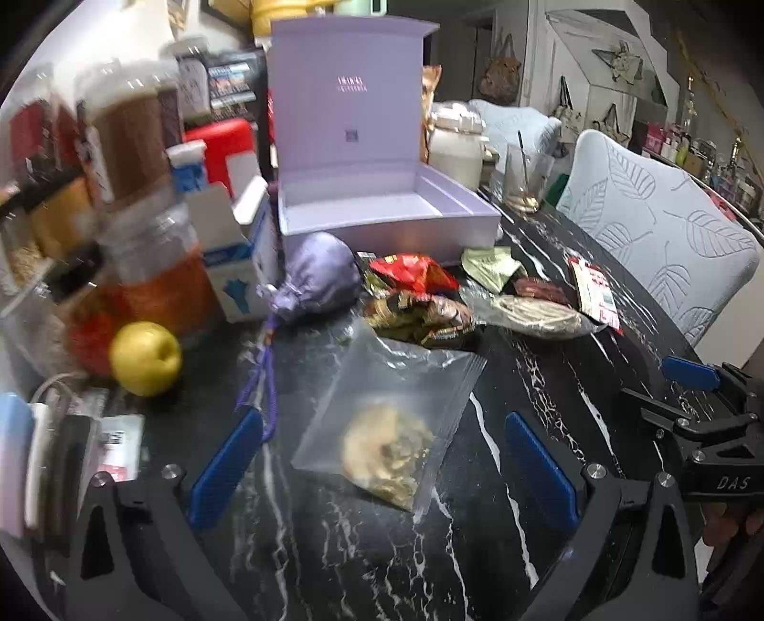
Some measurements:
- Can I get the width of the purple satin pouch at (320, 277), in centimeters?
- roughly 6.3 centimeters
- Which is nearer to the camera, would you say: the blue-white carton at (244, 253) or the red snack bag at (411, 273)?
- The blue-white carton, I think.
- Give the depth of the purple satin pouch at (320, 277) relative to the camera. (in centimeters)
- I'd estimate 21.4 centimeters.
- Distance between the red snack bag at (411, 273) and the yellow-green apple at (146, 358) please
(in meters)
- Looks like 0.205 meters.
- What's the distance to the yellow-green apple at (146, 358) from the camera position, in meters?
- About 0.144 meters.
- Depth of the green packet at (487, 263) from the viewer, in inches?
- The green packet at (487, 263) sits about 11.0 inches away.
